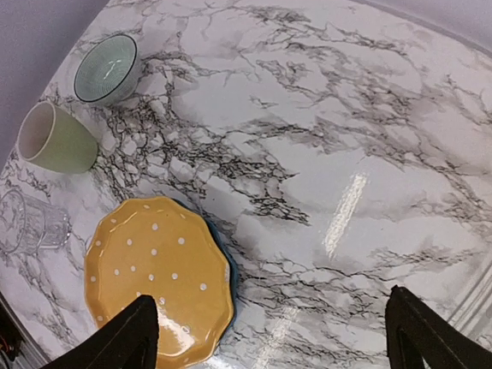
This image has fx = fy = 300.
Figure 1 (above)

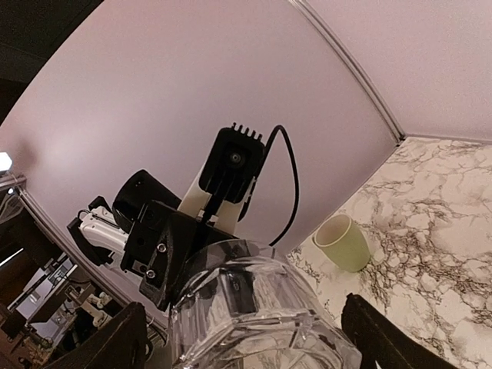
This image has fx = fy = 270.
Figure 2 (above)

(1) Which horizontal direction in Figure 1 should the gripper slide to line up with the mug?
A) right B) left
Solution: B
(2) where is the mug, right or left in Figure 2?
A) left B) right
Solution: B
